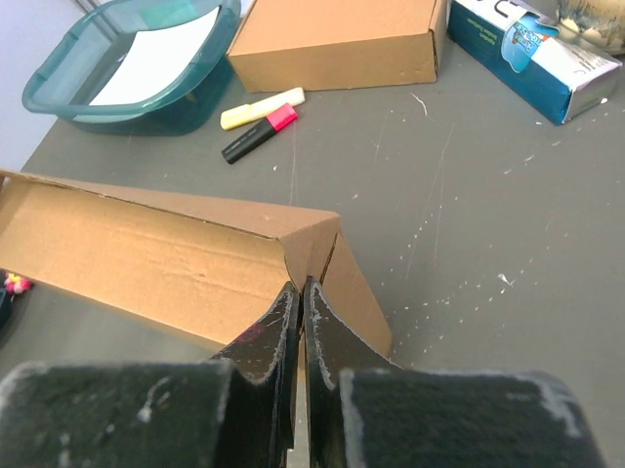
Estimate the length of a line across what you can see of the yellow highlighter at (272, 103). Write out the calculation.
Real size ≈ 11.6 cm
Edge pixels: (220, 122), (302, 93)
Size in pixels = sqrt((302 - 220)^2 + (122 - 93)^2) = 87 px
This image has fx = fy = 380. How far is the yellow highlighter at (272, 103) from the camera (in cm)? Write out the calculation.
Distance = focal length * real size / size in pixels = 380 * 11.6 / 87 = 50.7 cm
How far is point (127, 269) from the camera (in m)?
0.213
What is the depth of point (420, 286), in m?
0.329
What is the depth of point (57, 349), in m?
0.441
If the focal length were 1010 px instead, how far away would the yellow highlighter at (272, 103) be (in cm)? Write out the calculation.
Distance = focal length * real size / size in pixels = 1010 * 11.6 / 87 = 134.7 cm
